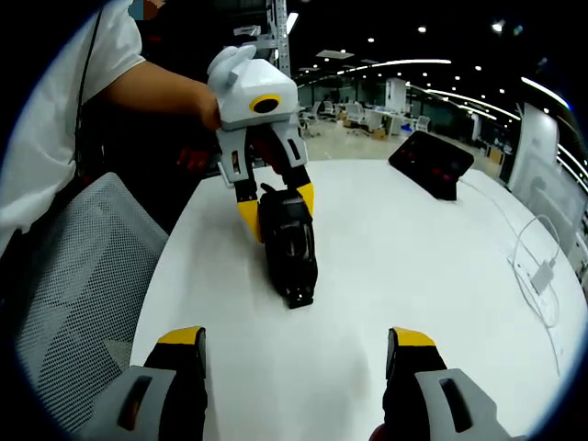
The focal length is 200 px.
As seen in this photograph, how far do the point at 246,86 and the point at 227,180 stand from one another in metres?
0.098

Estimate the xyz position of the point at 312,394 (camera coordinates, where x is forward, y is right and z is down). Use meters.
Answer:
(0.116, 0.013, 0.127)

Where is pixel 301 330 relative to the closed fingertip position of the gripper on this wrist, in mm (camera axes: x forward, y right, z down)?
(38, 1, 26)

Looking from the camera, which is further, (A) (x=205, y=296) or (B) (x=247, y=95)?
(A) (x=205, y=296)

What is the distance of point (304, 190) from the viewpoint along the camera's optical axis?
21.3 centimetres

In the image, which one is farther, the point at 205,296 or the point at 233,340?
the point at 205,296

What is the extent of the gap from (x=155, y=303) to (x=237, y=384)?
0.141 m

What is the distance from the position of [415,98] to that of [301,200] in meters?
5.985

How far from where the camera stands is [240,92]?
126 mm

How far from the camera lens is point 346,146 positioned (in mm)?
3048

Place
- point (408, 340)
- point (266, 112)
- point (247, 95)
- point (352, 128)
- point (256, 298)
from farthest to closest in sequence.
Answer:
1. point (352, 128)
2. point (256, 298)
3. point (266, 112)
4. point (247, 95)
5. point (408, 340)

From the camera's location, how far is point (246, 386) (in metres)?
0.121

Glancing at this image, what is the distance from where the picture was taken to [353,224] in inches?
10.97

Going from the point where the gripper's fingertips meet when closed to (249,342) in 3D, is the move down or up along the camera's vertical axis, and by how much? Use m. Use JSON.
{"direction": "down", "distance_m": 0.036}

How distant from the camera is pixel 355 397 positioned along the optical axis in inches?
4.33

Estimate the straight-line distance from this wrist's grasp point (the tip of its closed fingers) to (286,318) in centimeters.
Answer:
5.3

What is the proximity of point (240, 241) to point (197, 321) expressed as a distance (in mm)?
127

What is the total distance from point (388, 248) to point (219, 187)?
14.39 inches

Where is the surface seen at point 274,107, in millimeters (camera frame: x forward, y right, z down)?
(151, -20, -116)

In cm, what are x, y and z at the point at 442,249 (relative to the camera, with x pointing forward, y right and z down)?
(22.7, 21.5, 2.2)

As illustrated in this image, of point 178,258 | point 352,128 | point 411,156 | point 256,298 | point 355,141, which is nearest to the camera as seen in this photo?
point 256,298

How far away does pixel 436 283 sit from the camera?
18.6 centimetres

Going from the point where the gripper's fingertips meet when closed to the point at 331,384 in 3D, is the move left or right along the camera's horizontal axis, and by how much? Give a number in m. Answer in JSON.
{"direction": "right", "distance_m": 0.024}

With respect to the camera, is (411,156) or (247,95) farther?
(411,156)

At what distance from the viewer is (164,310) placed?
0.175 meters

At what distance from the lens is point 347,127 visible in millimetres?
3988

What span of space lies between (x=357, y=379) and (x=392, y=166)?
511 mm
